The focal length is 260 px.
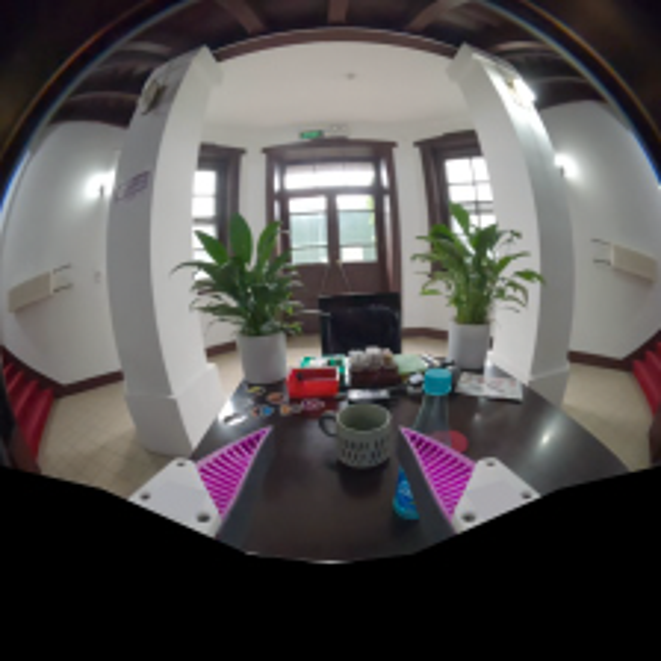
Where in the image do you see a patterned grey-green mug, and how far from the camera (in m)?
(361, 435), 0.383 m

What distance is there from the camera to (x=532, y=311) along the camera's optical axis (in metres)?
1.128

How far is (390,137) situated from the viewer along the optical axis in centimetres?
289.4

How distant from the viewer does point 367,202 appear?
3.588m

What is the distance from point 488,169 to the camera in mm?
1251

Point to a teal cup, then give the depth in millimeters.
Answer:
(438, 379), 234 millimeters

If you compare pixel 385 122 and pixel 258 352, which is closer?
pixel 258 352

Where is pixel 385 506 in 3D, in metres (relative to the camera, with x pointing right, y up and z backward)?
(0.081, -0.270, -0.318)

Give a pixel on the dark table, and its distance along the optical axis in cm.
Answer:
[296, 503], 33.7 cm

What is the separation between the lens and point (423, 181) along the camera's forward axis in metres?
3.082

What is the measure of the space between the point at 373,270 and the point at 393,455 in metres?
3.623

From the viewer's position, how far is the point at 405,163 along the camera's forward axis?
9.898ft

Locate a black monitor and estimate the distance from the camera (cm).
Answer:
(361, 320), 124.8 cm

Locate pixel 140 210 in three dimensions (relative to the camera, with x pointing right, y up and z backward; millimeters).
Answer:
(-999, 615, -941)

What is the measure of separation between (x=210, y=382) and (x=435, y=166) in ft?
12.678

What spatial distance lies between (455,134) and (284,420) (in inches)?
147.72

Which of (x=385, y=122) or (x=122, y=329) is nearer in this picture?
(x=122, y=329)

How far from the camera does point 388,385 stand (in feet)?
2.352

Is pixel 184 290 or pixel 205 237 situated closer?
pixel 205 237

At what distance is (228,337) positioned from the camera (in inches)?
141.45

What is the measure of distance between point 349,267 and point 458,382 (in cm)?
332.3
